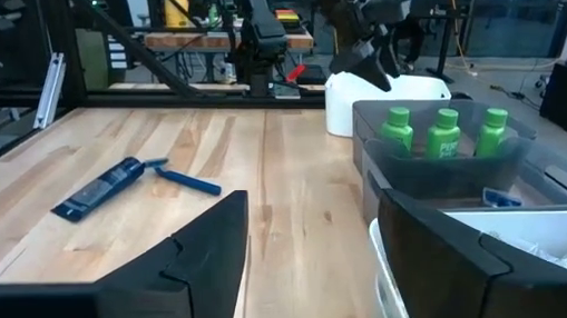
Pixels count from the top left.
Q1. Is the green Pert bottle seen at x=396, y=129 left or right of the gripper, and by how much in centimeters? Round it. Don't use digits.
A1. Eleven centimetres right.

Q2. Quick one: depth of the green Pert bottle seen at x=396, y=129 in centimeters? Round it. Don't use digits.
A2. Forty-two centimetres.

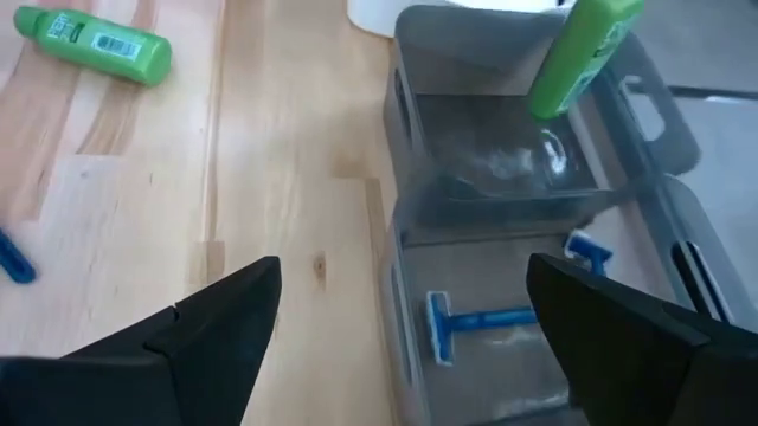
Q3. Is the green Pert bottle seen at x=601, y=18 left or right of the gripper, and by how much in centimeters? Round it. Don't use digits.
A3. Nine centimetres right.

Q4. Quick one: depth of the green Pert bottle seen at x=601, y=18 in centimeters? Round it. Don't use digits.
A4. Seventeen centimetres.

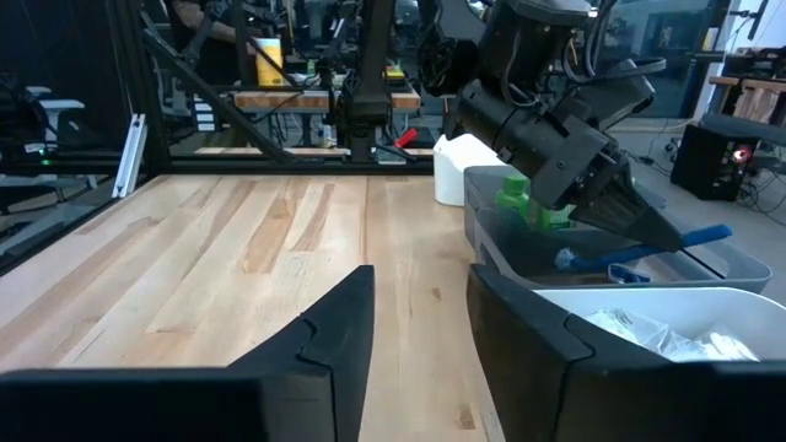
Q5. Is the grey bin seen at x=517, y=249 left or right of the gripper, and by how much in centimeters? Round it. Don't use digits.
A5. Twelve centimetres right.

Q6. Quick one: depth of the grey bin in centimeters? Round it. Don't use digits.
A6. Forty-one centimetres.

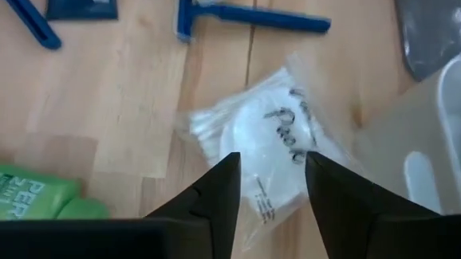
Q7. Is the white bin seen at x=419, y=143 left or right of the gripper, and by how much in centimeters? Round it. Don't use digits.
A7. Seven centimetres right.

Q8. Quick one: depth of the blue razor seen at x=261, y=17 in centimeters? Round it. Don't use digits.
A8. Nineteen centimetres.

